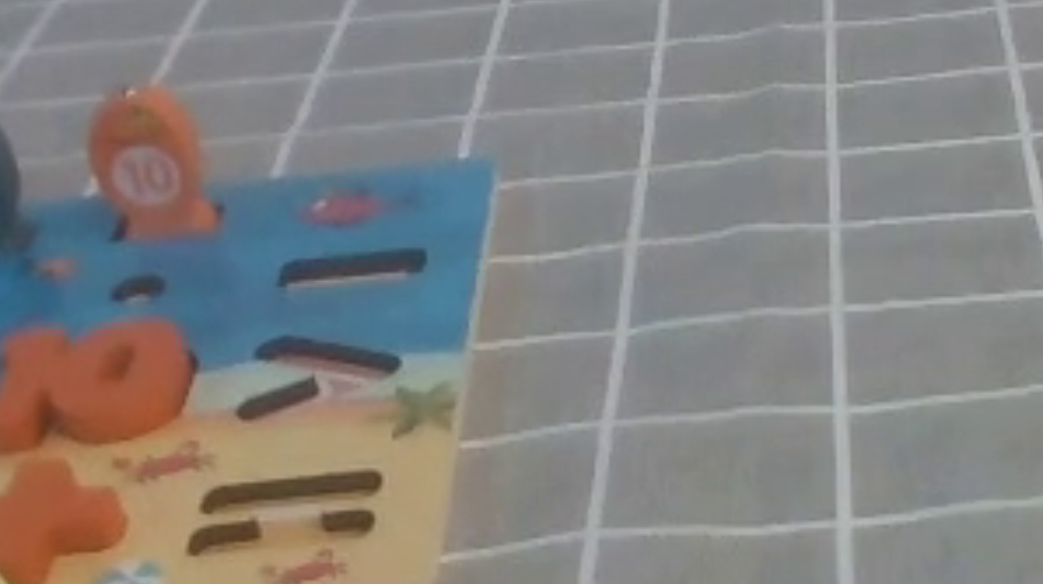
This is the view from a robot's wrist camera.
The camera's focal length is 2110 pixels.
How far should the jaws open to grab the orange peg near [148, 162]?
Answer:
roughly 2.6cm
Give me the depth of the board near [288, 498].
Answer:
roughly 41.6cm
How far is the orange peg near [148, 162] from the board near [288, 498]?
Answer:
roughly 13.0cm
